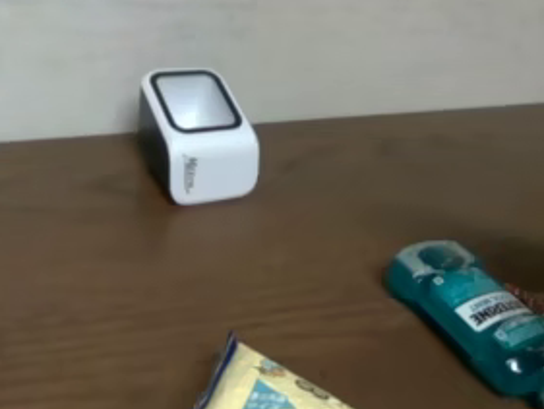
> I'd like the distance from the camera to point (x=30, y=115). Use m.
Roughly 0.622 metres from the viewpoint.
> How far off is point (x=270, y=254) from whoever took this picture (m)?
0.530 metres or so.
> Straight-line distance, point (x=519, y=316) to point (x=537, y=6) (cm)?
I get 59.1 centimetres.
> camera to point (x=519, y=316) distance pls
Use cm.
Approximately 44.1 centimetres.
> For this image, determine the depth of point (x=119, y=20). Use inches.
Close to 24.1 inches.
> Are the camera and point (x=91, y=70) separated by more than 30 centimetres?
Yes.
